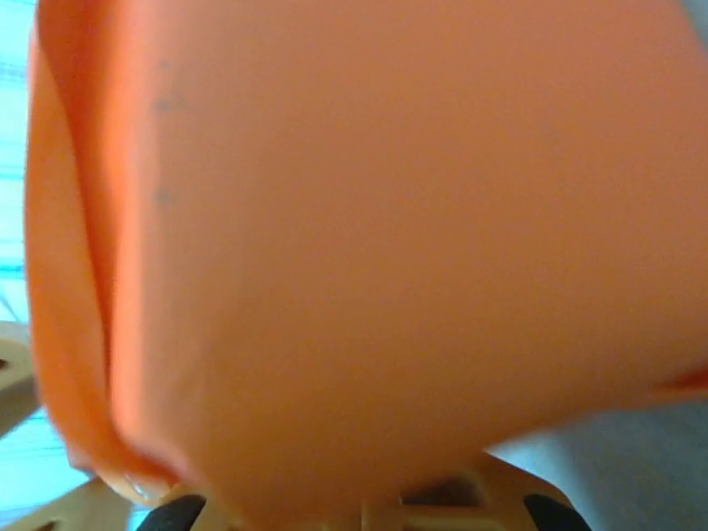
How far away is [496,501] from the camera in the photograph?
2.48 inches

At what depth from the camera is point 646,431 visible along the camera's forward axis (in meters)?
0.072

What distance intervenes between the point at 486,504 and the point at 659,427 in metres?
0.028

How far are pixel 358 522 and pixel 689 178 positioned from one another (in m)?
0.059

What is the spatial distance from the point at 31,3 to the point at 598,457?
70.9 cm

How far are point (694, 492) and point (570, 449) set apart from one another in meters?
0.022

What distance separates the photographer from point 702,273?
0.199 ft

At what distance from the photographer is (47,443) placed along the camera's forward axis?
0.625m

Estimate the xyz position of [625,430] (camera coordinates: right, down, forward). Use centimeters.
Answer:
(4.1, 2.5, 7.6)

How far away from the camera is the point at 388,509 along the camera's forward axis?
0.202 ft

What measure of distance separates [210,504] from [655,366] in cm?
5.8

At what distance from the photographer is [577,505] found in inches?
3.39

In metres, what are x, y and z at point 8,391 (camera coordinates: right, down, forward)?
(-0.079, 0.029, 0.119)

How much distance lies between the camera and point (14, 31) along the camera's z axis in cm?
56.4

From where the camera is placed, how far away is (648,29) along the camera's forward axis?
6.8 centimetres

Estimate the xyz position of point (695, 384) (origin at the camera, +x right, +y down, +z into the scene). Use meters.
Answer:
(0.042, 0.015, 0.061)

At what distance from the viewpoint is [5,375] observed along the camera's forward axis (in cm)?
11.6
